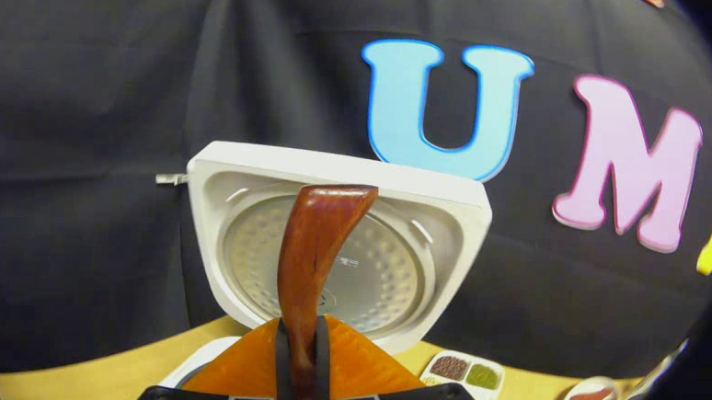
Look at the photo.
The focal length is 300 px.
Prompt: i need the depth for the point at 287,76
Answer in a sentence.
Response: The point at 287,76 has a depth from the camera of 59.5 cm.

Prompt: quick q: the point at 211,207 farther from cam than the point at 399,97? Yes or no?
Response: No

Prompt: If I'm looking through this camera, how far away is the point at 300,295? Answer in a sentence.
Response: The distance between the camera and the point at 300,295 comes out to 10.2 cm.

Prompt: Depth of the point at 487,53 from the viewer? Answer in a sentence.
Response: Judging by eye, the point at 487,53 is 45.2 cm from the camera.

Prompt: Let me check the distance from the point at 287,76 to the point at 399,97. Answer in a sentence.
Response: The distance separating the point at 287,76 and the point at 399,97 is roughly 25.7 cm.

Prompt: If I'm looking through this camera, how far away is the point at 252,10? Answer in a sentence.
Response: The z-distance from the camera to the point at 252,10 is 55.9 cm.

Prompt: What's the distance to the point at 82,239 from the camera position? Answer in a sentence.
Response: Relative to the camera, the point at 82,239 sits at a depth of 58.7 cm.

